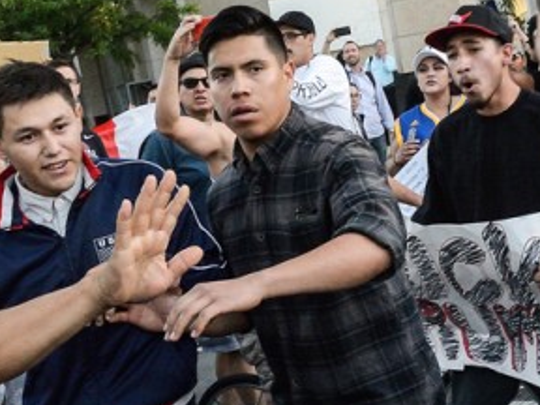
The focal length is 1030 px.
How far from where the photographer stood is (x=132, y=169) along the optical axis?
3209 millimetres

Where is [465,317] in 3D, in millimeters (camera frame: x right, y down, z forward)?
(784, 461, 4066)

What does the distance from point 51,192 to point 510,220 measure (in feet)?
5.74

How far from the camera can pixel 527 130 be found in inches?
155

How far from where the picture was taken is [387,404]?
111 inches

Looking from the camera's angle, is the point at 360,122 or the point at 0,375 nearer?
the point at 0,375

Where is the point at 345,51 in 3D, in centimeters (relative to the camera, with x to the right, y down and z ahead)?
(104, -204, 1404)

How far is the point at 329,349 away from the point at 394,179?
7.21ft

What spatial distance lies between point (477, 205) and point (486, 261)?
9.0 inches

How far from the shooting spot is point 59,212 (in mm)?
3159

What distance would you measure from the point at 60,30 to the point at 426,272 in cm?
2162

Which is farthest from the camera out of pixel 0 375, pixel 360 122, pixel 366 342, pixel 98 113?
pixel 98 113

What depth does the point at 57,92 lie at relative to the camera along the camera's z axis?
329cm

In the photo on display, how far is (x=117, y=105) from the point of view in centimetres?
3560

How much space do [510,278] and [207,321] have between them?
2005mm

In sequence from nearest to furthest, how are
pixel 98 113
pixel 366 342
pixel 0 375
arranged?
pixel 0 375 → pixel 366 342 → pixel 98 113

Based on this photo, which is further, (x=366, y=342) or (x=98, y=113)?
(x=98, y=113)

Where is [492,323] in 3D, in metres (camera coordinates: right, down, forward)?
(0.88, 0.48, 4.00)

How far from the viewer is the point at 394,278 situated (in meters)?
2.93

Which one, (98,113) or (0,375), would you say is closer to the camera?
(0,375)

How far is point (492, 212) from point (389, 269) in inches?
57.6

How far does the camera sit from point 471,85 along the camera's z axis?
4.06 metres

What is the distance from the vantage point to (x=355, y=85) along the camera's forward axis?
13.5 m
